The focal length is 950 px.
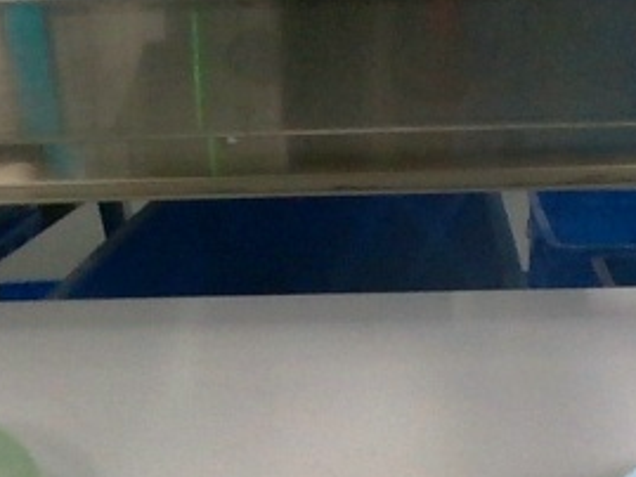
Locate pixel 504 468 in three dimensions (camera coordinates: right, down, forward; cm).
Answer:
(8.5, 10.5, 41.7)

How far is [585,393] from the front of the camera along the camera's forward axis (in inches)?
18.21

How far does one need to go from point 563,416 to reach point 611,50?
175mm

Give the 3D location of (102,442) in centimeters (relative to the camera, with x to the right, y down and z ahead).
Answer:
(-10.3, 9.9, 45.8)

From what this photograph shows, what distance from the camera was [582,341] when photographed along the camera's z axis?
1.657 feet

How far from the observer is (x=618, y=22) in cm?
44.5

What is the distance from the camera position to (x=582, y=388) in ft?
1.531

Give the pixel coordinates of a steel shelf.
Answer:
(412, 74)

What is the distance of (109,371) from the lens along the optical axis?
51.5 centimetres

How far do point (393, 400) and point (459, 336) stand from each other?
6.7cm

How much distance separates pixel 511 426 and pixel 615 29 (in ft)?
0.630

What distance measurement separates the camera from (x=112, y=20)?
465mm

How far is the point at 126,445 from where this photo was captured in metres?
0.454

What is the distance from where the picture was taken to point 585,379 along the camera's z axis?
0.473 metres
